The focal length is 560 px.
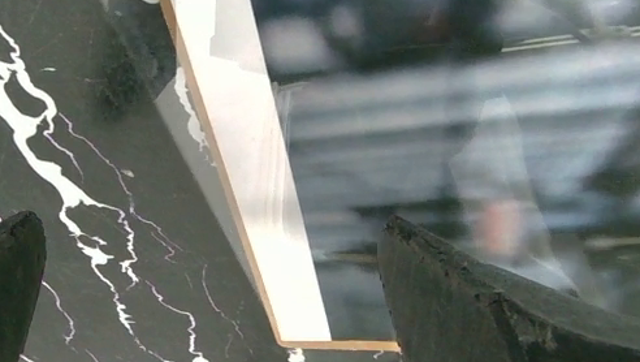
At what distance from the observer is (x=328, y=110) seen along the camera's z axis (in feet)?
0.437

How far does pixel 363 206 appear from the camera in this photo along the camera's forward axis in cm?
15.4

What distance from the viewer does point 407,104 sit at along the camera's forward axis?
0.131m

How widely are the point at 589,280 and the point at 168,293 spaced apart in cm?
13.0

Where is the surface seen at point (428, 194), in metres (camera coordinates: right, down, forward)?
(0.027, 0.003, 0.150)

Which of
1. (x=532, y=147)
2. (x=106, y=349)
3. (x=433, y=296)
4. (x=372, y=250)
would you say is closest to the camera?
(x=433, y=296)

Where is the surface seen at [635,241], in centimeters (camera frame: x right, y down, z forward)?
(7.7, 1.5, 15.6)

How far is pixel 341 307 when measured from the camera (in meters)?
0.185

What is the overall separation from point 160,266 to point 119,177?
0.132 feet

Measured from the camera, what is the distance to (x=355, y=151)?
14.1cm

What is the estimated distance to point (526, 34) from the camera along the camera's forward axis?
4.69 inches

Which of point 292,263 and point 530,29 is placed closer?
point 530,29

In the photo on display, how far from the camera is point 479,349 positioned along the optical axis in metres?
0.099

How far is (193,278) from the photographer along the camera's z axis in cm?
18.9

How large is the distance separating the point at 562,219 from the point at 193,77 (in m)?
0.098

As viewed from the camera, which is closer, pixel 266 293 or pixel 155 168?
pixel 155 168

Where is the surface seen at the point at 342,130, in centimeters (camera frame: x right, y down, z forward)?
(0.5, -1.2, 13.7)

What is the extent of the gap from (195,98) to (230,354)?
124 mm

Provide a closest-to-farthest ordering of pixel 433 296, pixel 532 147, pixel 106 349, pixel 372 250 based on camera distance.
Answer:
1. pixel 433 296
2. pixel 532 147
3. pixel 372 250
4. pixel 106 349

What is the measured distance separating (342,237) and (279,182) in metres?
0.026

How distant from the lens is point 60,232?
0.178 meters

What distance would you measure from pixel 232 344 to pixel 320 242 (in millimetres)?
75

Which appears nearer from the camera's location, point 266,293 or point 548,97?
point 548,97
